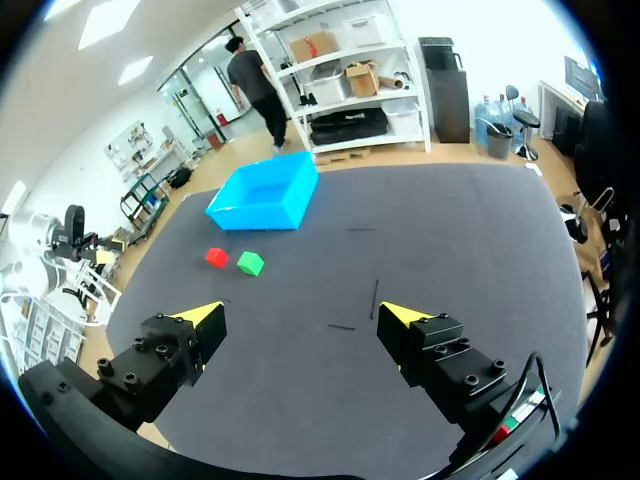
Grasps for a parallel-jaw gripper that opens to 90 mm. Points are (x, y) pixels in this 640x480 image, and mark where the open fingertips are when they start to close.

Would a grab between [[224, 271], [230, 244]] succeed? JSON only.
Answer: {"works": false, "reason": "slips"}

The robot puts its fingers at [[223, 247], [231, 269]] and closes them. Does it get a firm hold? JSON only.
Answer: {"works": false, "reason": "slips"}

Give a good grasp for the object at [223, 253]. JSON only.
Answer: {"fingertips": [[212, 274], [231, 247]]}

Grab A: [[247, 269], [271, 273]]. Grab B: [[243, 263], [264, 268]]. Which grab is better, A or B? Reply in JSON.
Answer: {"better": "B", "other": "finger_hits_object"}

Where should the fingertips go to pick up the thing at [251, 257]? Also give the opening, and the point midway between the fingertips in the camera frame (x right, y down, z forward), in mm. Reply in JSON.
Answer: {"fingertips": [[240, 271], [267, 259]], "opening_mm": 59, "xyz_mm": [-100, 60, 373]}

